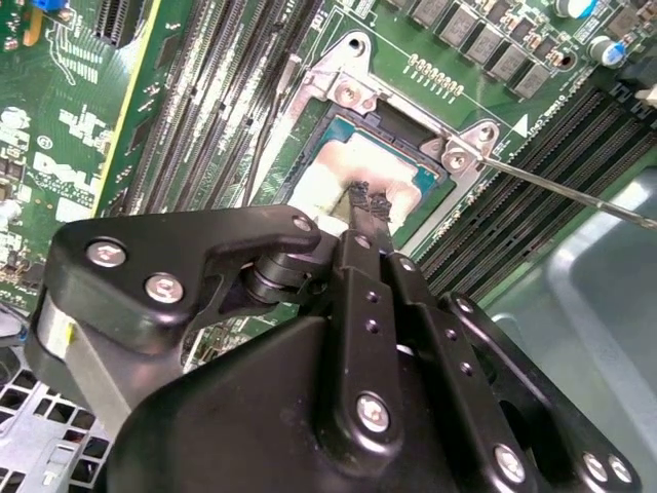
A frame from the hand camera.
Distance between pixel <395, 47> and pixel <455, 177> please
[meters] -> 0.052 metres.
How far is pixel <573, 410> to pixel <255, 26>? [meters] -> 0.136 metres.
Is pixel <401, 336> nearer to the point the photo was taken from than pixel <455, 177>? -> Yes.
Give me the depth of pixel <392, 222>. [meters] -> 0.161 metres.
